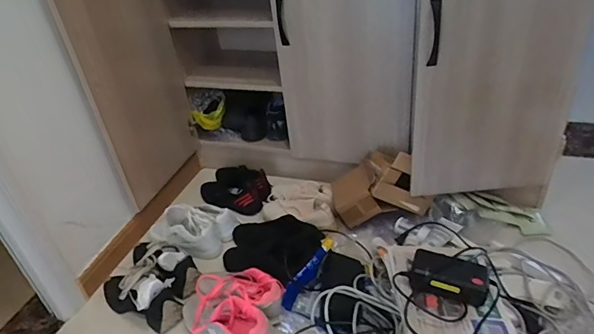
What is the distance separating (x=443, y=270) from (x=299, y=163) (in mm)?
656

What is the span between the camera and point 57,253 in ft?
3.556

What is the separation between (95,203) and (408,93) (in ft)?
2.978

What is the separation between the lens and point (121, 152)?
47.01 inches

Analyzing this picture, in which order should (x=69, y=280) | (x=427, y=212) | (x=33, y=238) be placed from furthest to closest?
(x=427, y=212)
(x=69, y=280)
(x=33, y=238)

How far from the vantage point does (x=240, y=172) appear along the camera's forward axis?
1513mm

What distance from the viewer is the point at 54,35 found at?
0.981m

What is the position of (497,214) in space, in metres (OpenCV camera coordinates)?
(0.580, 0.136, 1.237)

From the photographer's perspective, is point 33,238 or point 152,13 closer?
point 33,238

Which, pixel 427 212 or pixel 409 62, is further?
pixel 427 212

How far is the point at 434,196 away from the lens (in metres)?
1.274

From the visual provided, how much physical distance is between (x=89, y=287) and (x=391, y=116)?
37.89 inches

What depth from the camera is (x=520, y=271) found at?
3.401 ft

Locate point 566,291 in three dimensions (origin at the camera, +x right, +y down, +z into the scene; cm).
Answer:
(61.6, 28.5, 98.0)

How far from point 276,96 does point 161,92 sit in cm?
36.0

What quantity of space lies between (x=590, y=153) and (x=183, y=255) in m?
1.376

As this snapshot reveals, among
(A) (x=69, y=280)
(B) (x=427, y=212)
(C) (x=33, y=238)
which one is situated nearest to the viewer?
(C) (x=33, y=238)

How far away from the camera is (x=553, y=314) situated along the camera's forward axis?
96.8 cm

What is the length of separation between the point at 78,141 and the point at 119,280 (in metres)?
0.375

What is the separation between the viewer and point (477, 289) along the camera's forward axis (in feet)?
2.835

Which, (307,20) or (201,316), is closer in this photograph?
(201,316)

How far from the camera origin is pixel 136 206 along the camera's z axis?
1266 mm

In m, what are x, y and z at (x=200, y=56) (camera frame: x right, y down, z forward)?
(-0.319, -0.363, 1.409)
